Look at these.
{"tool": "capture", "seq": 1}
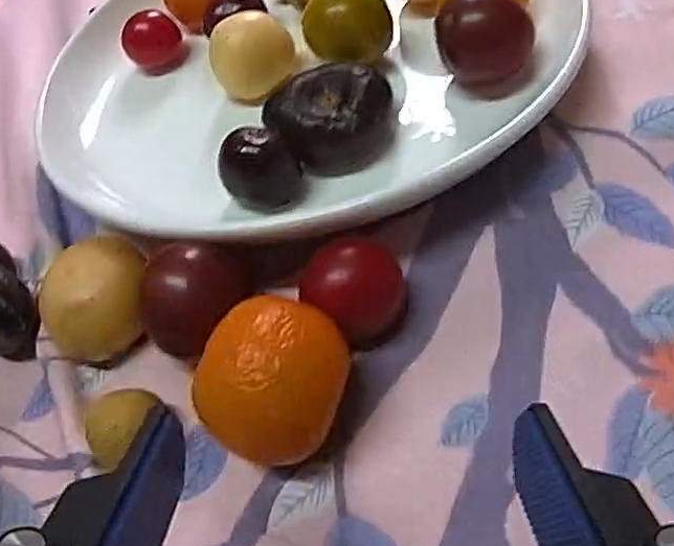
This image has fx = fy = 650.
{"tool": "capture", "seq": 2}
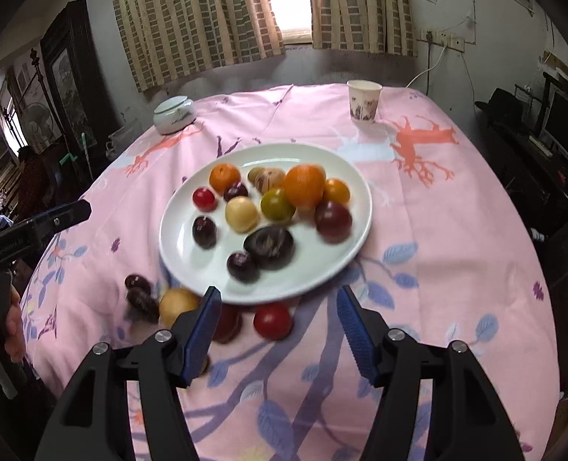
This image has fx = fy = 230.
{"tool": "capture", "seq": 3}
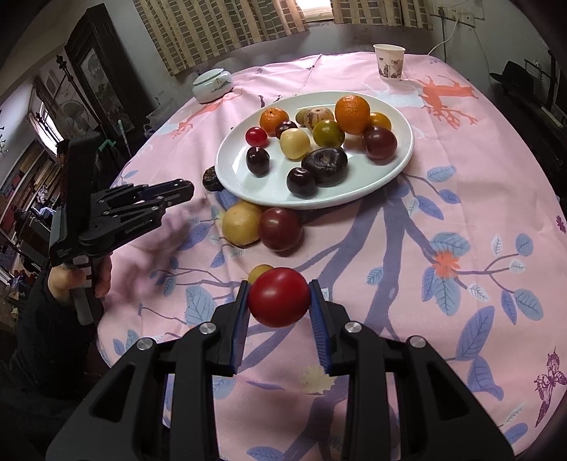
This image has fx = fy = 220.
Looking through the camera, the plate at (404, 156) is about 18.5 centimetres away.
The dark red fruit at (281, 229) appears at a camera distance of 18.0 centimetres.
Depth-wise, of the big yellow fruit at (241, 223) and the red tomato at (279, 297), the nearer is the red tomato.
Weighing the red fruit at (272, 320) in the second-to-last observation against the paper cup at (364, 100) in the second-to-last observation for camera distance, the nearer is the red fruit.
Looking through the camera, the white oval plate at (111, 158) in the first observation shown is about 27.3 centimetres away.
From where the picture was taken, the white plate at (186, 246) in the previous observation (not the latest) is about 25.9 centimetres away.
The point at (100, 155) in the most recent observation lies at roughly 136.1 centimetres from the camera.
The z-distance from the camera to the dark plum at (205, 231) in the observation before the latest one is 24.3 centimetres.
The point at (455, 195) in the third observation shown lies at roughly 17.3 centimetres from the camera.
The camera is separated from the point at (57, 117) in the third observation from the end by 27.4 centimetres.
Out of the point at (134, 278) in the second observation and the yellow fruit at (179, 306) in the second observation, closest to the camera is the yellow fruit at (179, 306) in the second observation.
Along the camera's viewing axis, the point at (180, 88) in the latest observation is 119.4 centimetres out.
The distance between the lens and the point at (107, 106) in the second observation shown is 112.3 centimetres.
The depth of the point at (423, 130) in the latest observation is 23.7 centimetres.
